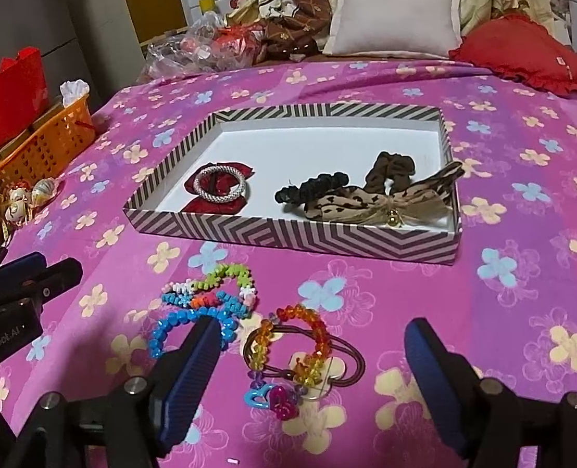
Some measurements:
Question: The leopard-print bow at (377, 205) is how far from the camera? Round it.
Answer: Maybe 26 centimeters.

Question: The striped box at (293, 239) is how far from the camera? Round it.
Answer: Maybe 25 centimeters.

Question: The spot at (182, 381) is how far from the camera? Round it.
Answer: Maybe 8 centimeters.

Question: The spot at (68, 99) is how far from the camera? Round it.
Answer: Maybe 55 centimeters.

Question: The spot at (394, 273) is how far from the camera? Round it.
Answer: Maybe 23 centimeters.

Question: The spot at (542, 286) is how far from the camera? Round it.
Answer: Maybe 18 centimeters.

